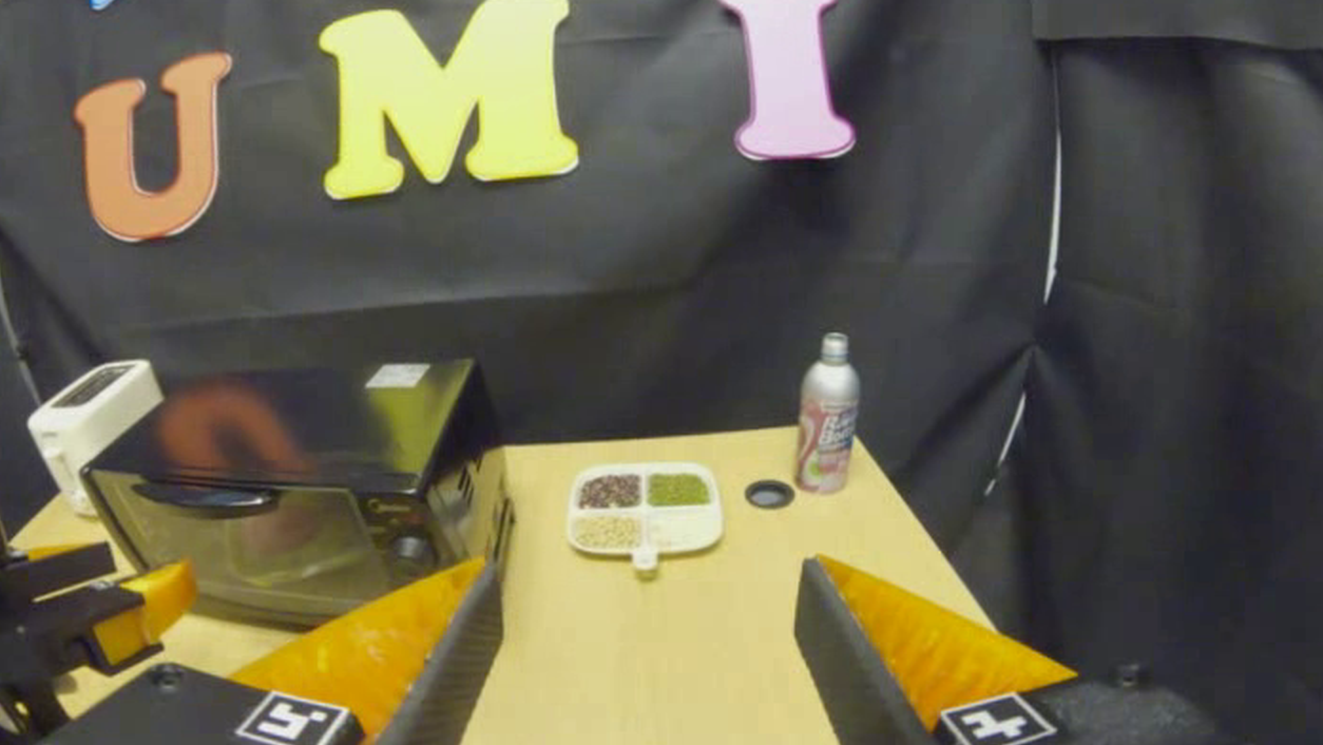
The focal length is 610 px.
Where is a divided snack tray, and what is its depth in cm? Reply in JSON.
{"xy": [641, 500], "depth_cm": 62.8}
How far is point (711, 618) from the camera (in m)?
0.471
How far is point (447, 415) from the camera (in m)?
0.464
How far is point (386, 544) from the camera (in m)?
0.378
